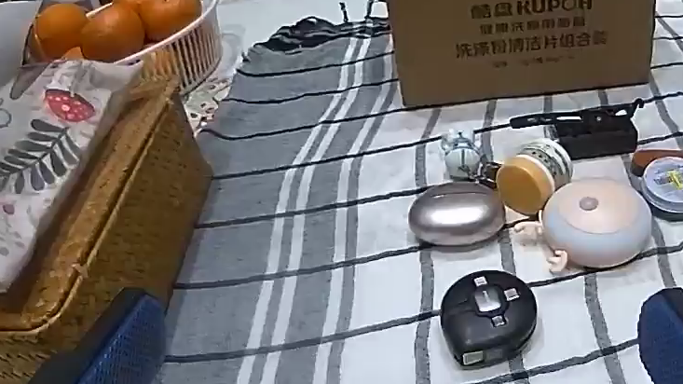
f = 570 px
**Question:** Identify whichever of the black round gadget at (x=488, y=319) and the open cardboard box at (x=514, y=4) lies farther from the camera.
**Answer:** the open cardboard box

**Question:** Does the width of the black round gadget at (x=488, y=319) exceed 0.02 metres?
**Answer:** yes

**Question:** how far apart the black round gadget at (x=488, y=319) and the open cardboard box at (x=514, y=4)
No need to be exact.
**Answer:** approx. 26 centimetres

